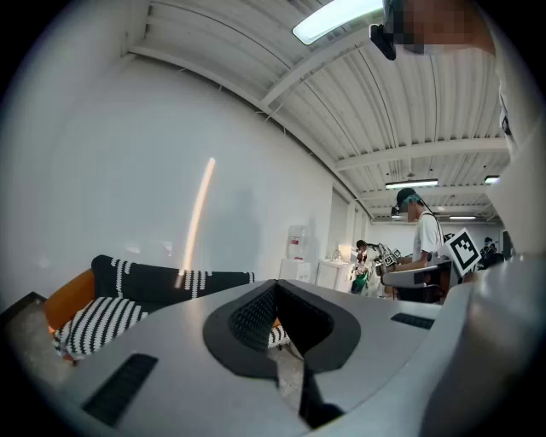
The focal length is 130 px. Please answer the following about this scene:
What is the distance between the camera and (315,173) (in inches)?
89.97

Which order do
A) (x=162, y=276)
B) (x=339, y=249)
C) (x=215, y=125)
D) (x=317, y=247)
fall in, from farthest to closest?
1. (x=339, y=249)
2. (x=317, y=247)
3. (x=215, y=125)
4. (x=162, y=276)

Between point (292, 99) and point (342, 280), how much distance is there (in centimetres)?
301.1

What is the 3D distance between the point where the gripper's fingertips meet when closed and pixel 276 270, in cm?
171.0

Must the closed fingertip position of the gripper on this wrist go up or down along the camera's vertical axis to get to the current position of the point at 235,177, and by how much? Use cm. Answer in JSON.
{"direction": "up", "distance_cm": 49.6}

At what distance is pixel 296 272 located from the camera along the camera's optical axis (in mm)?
1486

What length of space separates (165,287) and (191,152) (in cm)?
122.1

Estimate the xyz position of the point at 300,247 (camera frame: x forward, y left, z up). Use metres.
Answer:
(1.605, -0.326, -0.360)

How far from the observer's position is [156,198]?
84.7 cm

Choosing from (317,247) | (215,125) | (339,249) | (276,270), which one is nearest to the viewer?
(215,125)

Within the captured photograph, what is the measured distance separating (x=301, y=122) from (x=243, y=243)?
1.962m

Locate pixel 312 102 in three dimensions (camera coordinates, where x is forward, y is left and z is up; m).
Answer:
(1.325, -0.496, 1.543)

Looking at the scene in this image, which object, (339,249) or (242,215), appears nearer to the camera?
(242,215)

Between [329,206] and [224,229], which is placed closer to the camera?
[224,229]

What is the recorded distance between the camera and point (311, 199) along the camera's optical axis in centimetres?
218.9

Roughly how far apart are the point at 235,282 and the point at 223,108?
1960mm

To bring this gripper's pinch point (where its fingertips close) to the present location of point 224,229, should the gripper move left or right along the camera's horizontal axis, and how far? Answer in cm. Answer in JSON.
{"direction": "left", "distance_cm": 51.8}

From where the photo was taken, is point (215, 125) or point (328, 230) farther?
point (328, 230)

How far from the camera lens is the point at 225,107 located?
118.4 cm

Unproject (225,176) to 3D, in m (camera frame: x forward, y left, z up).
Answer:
(1.245, 0.512, 0.443)

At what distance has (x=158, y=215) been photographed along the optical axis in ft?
2.827

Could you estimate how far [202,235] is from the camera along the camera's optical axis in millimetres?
1108

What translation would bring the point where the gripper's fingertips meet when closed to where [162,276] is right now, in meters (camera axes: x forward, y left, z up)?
(0.698, 0.940, -0.427)

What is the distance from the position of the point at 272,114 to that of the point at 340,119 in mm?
993

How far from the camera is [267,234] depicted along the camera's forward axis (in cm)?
158.6

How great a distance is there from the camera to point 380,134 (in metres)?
1.457

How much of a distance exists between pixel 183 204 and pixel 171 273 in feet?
2.005
